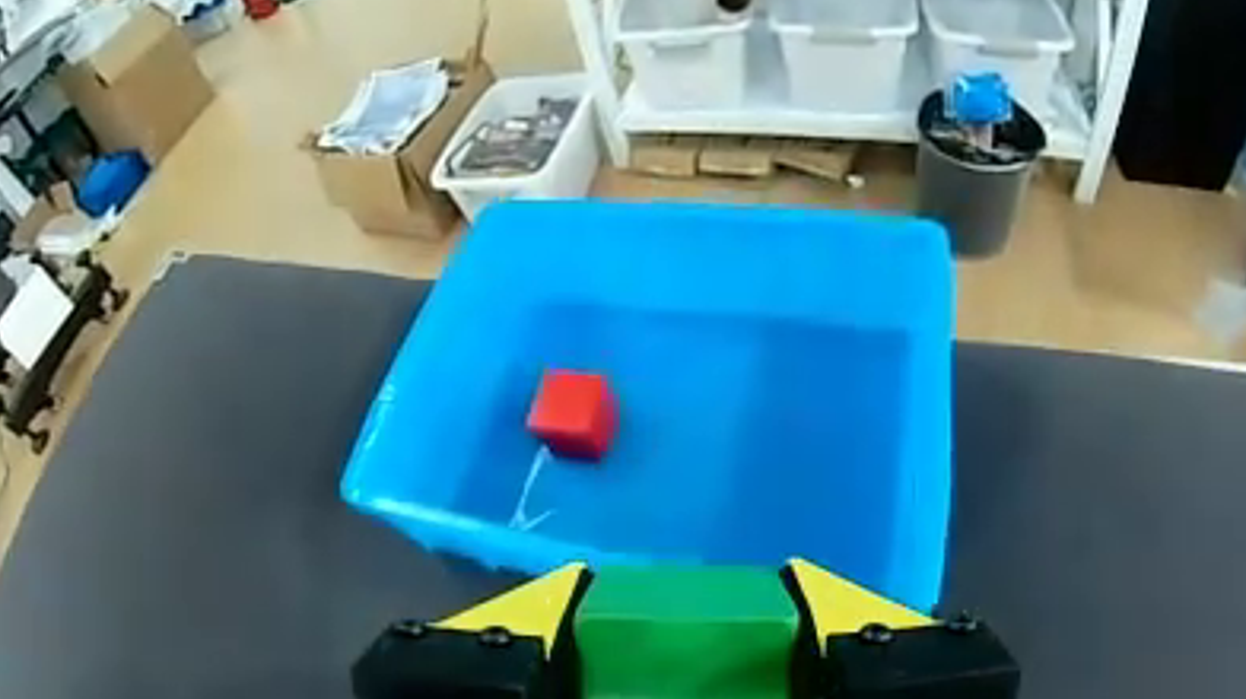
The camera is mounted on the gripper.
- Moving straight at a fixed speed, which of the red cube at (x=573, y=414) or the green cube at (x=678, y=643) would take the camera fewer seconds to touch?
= the green cube
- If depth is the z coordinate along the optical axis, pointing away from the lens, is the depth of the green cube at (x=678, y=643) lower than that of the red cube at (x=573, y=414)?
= yes
